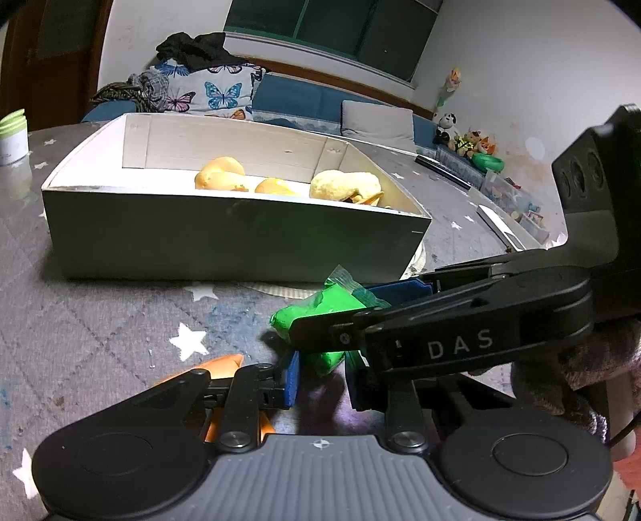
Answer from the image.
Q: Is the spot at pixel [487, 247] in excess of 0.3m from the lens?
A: Yes
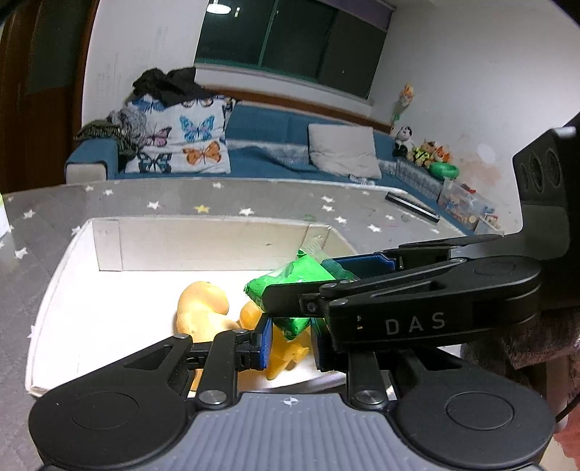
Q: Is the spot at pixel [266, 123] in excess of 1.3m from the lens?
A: Yes
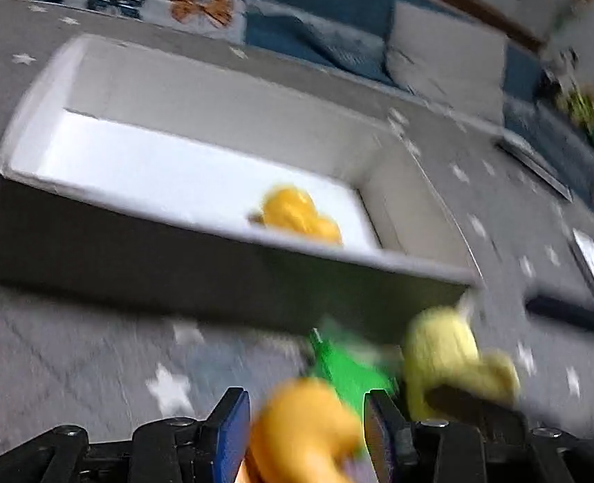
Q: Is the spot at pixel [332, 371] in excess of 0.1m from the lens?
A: Yes
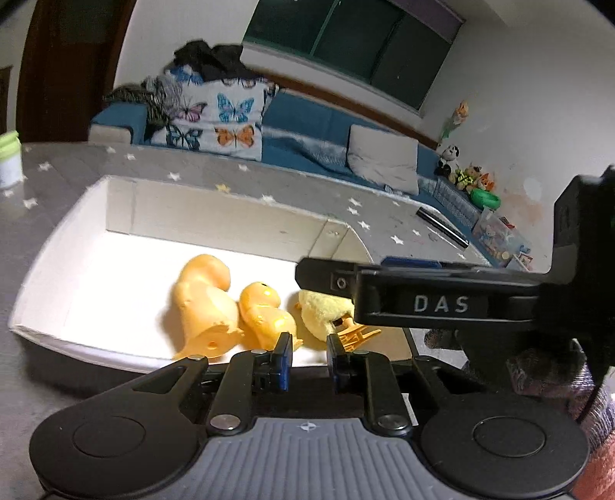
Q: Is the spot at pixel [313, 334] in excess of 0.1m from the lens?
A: Yes
